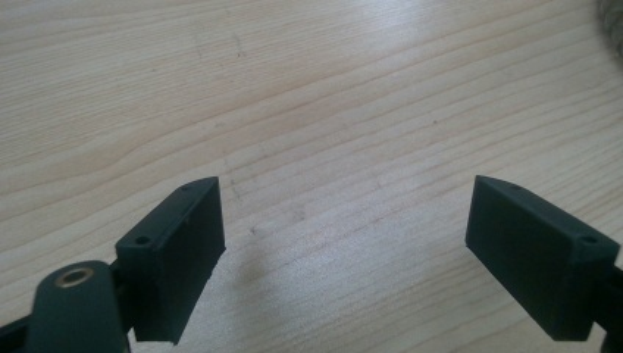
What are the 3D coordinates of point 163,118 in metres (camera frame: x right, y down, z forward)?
(-0.069, -0.027, 0.148)

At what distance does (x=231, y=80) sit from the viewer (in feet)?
0.52

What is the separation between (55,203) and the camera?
0.13 meters

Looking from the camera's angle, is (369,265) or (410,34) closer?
(369,265)

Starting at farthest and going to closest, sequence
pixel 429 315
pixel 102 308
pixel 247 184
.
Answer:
1. pixel 247 184
2. pixel 429 315
3. pixel 102 308

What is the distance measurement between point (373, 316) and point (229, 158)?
0.09m

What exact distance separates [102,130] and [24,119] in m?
0.04

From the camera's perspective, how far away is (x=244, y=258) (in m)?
0.12

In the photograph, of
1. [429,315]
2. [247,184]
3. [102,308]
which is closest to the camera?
[102,308]

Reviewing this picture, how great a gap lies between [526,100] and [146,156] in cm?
17.5

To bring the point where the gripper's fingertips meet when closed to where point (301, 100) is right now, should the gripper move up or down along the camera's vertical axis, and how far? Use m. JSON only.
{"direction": "up", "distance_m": 0.043}

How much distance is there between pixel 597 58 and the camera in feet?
0.52

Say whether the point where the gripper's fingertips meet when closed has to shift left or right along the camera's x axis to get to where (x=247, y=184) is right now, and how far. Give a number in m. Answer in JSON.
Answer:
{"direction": "left", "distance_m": 0.036}

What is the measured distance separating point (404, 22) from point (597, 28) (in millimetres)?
99

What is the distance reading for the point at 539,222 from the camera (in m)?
0.07

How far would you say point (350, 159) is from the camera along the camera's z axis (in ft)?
0.45

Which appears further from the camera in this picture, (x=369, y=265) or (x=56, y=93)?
(x=56, y=93)

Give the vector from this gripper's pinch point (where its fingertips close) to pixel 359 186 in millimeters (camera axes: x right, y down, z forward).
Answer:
(10, -4, 17)

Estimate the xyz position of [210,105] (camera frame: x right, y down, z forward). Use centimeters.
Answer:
(-4.8, -3.4, 15.1)

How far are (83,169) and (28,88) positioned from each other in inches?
2.48

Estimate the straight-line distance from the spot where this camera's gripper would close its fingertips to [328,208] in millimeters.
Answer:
15

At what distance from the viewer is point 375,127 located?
14.3cm

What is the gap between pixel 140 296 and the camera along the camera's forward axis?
0.06 m

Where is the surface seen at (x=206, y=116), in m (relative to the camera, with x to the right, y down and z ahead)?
(-0.049, -0.028, 0.148)

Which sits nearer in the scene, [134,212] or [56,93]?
[134,212]

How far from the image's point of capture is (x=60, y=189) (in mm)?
134

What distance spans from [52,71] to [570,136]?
25.2 centimetres
